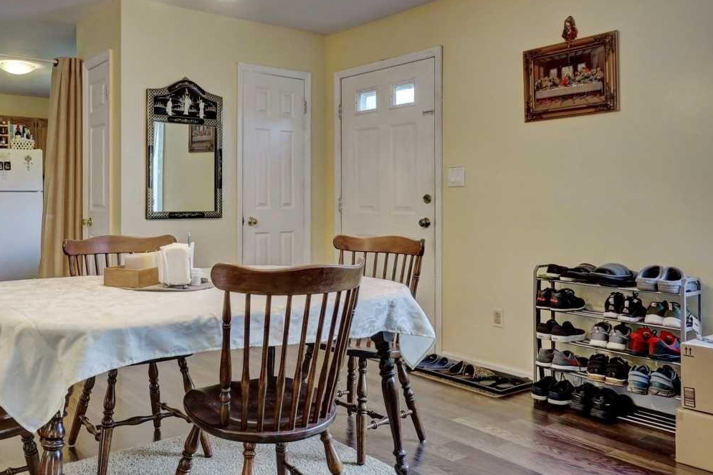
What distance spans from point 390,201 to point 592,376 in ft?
6.07

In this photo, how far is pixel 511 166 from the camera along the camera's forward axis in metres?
4.11

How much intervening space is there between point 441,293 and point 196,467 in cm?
241

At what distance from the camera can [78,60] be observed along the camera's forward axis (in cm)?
436

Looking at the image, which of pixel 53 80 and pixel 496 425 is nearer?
pixel 496 425

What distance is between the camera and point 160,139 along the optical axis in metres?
4.17

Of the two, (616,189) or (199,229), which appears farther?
(199,229)

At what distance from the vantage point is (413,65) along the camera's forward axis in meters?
4.59

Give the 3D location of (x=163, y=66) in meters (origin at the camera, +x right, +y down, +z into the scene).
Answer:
(-1.33, -1.17, 4.15)

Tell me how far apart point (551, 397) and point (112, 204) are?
2.85 meters

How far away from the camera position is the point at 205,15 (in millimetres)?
4385

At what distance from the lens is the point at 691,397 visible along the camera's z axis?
2.94m

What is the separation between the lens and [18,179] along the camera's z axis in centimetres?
622

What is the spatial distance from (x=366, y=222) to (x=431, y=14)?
1.54 meters

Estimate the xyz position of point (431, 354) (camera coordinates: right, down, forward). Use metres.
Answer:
(0.47, 0.79, 4.55)

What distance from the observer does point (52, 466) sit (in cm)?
159

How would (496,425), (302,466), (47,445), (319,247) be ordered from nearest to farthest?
(47,445) < (302,466) < (496,425) < (319,247)

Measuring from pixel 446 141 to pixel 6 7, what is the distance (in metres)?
3.17

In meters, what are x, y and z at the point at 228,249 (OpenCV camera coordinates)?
(-0.97, 0.09, 4.62)

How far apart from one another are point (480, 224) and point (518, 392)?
41.8 inches

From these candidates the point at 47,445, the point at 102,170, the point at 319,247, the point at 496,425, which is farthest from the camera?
the point at 319,247

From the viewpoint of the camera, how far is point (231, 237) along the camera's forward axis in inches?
182
